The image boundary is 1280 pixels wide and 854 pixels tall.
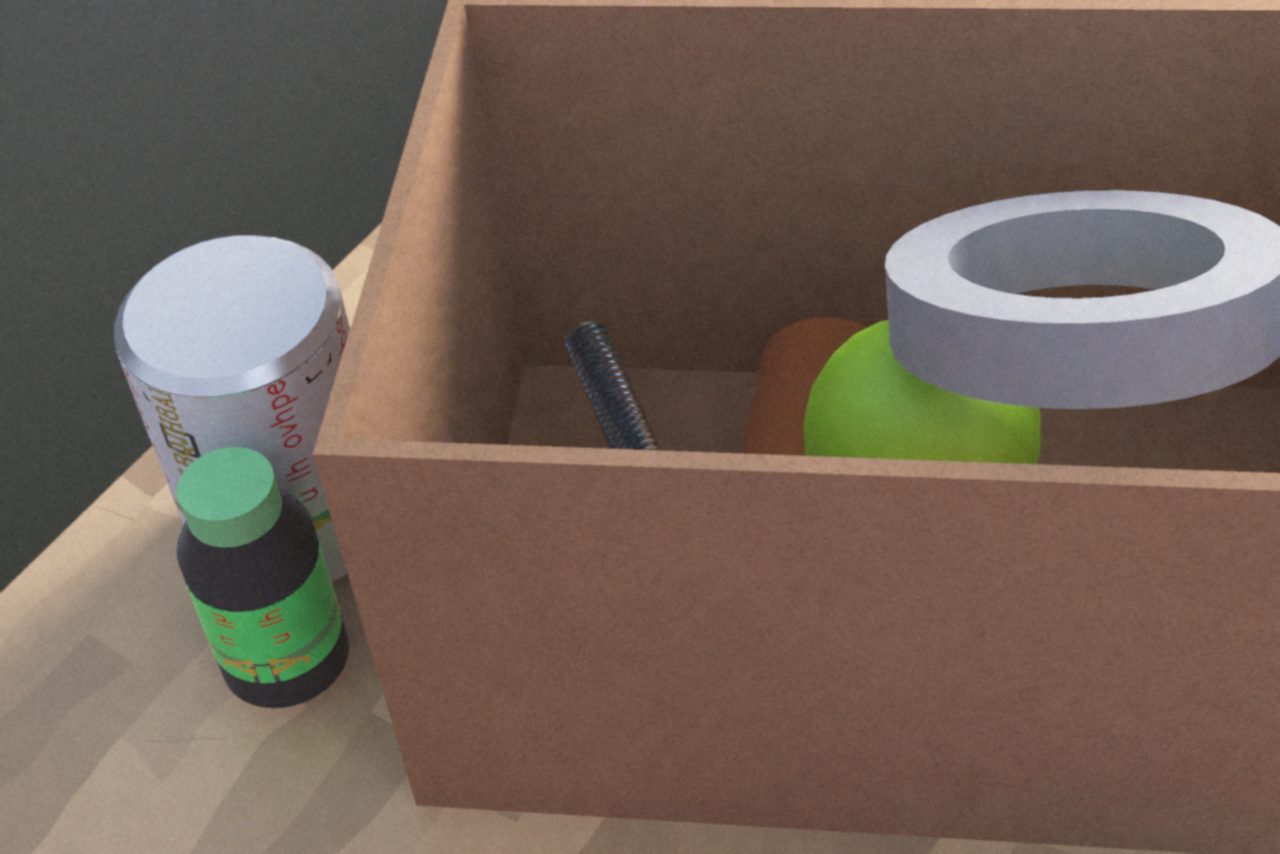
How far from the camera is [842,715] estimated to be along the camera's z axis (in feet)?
1.84

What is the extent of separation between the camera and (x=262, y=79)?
1.21 meters

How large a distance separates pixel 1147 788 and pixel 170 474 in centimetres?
32.9

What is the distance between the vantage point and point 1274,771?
558 mm

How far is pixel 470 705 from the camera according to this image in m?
0.58

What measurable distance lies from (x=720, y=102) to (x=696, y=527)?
0.641 ft

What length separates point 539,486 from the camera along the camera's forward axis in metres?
0.50

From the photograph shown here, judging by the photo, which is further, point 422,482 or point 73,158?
point 73,158

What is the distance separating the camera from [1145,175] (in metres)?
0.65

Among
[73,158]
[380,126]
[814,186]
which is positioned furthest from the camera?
[380,126]

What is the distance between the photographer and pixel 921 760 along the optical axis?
57.4cm

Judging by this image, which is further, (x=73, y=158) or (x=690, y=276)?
(x=73, y=158)

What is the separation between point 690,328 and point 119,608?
0.23 meters

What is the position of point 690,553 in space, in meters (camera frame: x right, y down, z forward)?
(0.013, 0.033, 0.514)

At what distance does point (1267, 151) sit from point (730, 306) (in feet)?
0.64

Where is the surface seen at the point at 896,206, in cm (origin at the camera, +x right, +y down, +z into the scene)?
(8.8, -7.6, 67.2)

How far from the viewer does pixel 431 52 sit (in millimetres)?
1355

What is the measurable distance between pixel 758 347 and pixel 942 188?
0.10 m

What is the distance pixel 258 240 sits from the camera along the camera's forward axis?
2.134 ft

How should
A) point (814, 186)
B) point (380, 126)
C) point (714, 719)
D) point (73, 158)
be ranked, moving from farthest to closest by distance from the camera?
point (380, 126) → point (73, 158) → point (814, 186) → point (714, 719)

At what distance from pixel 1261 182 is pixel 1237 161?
13 mm

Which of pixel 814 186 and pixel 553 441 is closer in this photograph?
pixel 814 186

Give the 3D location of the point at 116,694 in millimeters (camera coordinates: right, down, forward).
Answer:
(-178, 91, 665)
